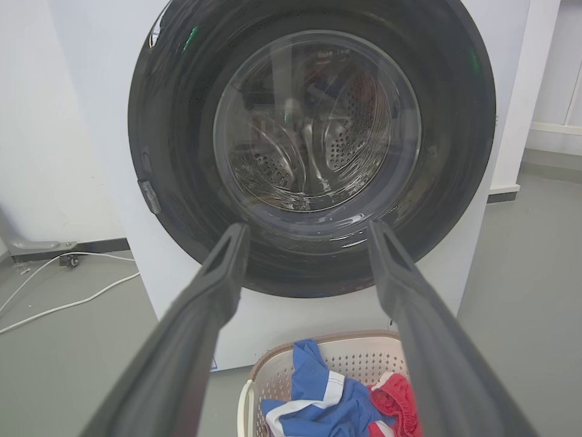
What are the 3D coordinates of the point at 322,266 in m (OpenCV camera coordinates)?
(0.051, 0.080, 0.492)

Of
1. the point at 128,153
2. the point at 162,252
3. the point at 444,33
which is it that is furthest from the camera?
the point at 162,252

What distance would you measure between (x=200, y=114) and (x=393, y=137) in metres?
0.29

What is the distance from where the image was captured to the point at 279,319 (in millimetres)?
584

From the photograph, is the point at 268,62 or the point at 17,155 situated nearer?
the point at 268,62

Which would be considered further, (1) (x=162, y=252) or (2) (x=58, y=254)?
(2) (x=58, y=254)

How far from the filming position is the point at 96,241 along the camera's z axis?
3.707ft

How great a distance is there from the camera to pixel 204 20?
12.96 inches

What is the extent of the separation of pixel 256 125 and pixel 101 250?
97.8 cm

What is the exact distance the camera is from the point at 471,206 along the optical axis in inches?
19.68

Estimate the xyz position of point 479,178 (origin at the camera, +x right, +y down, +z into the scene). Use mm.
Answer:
(282, -61, 419)

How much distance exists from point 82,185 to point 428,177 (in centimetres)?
106.6

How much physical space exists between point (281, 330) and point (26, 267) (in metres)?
1.03

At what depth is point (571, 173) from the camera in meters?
1.34

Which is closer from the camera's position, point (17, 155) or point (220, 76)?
point (220, 76)

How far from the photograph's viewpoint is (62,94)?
88.3 centimetres

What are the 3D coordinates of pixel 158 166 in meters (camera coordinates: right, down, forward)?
(-0.168, -0.066, 0.393)

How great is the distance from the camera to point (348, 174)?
500mm

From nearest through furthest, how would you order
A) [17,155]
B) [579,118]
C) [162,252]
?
[162,252] → [17,155] → [579,118]

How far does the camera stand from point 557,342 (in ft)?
2.04

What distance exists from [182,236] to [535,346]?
78.2 centimetres

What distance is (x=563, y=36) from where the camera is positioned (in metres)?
1.29

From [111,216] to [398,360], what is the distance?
1013 millimetres
